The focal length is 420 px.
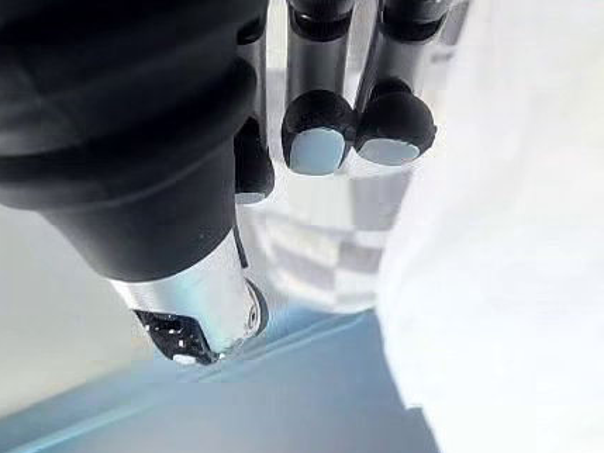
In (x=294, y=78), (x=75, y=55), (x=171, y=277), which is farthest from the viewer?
(x=294, y=78)

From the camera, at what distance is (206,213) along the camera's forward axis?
8.9 centimetres

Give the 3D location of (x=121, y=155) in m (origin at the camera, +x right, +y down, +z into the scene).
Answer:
(-0.028, -0.011, 0.062)

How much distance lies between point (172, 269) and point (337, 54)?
0.272 ft

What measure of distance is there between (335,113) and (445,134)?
35.8 centimetres

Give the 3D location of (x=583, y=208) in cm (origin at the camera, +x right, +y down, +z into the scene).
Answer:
(23.6, -1.5, 38.8)

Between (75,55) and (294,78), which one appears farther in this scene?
(294,78)

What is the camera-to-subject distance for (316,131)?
5.08 inches

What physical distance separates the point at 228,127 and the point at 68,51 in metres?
0.035

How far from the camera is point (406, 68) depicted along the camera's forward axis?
13.0cm

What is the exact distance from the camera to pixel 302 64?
132 millimetres

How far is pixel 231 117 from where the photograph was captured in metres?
0.078

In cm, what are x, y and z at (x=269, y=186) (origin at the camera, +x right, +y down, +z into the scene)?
(-1.2, -1.5, 15.9)

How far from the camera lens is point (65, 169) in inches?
2.39

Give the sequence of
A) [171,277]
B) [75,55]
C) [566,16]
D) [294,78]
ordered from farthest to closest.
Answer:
1. [566,16]
2. [294,78]
3. [171,277]
4. [75,55]

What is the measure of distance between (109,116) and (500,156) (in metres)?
0.449

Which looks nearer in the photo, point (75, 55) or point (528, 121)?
point (75, 55)

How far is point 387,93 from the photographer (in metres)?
0.133

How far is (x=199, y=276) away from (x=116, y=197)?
4.2cm

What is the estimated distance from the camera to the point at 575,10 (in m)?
0.301

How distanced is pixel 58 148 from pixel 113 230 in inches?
0.79

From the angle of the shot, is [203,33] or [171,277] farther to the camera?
[171,277]

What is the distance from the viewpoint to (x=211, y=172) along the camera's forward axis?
82 mm
